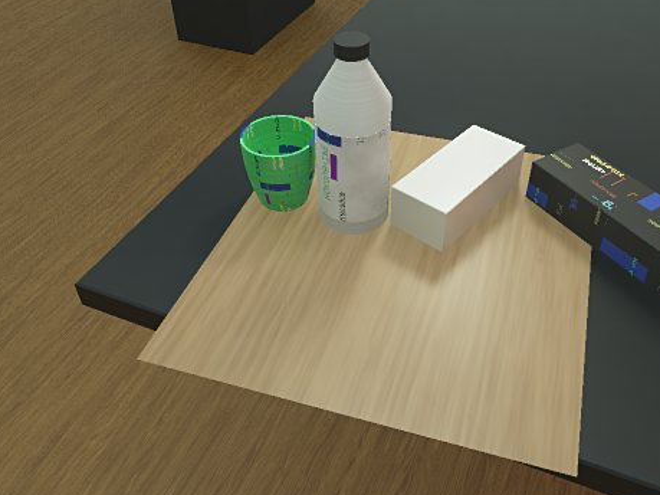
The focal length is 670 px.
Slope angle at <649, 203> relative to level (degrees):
0 deg
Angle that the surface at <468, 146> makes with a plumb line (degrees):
90 deg
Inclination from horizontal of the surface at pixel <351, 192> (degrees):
90 deg
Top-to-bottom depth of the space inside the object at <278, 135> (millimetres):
68 mm
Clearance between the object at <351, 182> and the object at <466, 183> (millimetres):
7 mm
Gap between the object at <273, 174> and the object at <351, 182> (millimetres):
5 mm
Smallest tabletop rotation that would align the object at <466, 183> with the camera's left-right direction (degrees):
48 deg
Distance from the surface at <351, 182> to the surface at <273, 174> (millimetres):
77 mm
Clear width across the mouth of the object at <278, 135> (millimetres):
67 mm
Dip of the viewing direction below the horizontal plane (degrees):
43 deg
